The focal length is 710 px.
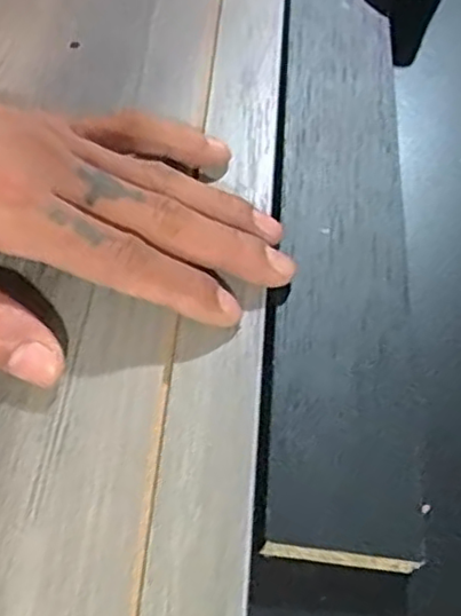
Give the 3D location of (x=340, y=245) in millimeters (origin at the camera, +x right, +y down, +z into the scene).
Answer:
(43, -25, 287)

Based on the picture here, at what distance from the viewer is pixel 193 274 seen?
0.826 feet

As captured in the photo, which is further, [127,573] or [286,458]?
[286,458]

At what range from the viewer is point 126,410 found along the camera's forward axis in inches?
9.55

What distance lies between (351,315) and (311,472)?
63mm

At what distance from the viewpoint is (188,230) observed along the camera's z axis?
255 mm

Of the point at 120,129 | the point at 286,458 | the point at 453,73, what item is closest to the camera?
the point at 286,458

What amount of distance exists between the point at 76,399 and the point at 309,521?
86 mm

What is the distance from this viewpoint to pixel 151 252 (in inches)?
9.65

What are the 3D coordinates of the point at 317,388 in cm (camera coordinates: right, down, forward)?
(3.0, 2.8, 25.5)

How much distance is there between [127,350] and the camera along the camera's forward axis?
0.834 feet

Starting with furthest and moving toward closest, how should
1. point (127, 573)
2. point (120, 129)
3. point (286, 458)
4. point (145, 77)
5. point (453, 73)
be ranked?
point (453, 73)
point (145, 77)
point (120, 129)
point (286, 458)
point (127, 573)

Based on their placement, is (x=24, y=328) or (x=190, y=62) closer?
(x=24, y=328)

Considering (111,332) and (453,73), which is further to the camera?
(453,73)

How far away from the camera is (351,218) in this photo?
29.2 centimetres

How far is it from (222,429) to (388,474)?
0.188 ft

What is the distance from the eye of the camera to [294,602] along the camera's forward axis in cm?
23.5

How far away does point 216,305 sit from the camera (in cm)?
25.1

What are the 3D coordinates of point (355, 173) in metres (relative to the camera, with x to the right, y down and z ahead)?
(0.052, -0.057, 0.303)

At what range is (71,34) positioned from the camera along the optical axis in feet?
1.09

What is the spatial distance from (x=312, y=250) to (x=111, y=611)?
0.491 feet

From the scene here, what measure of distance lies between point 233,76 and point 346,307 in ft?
0.41

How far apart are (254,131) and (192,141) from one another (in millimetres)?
35
